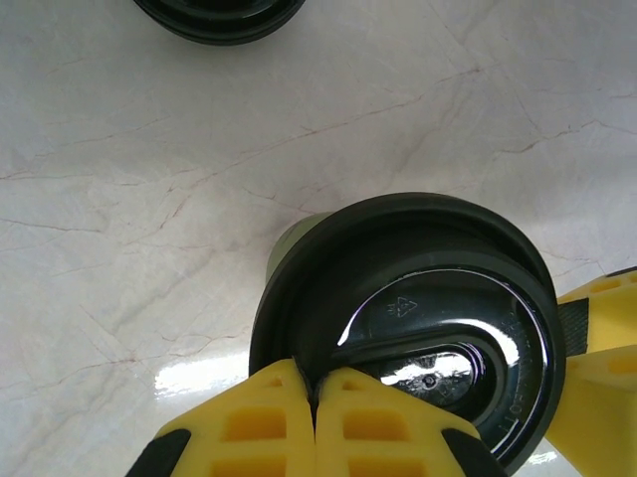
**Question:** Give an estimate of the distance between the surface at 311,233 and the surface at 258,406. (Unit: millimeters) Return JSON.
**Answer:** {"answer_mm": 42}

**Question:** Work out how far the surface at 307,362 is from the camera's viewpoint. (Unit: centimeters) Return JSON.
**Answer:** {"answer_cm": 8.3}

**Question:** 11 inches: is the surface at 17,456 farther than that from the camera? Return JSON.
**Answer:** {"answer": false}

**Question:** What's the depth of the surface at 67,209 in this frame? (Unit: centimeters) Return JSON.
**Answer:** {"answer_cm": 18.2}

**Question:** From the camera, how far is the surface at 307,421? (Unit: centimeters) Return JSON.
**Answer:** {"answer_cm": 6.6}

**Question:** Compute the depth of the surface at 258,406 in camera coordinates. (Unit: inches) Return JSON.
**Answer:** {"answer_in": 2.8}

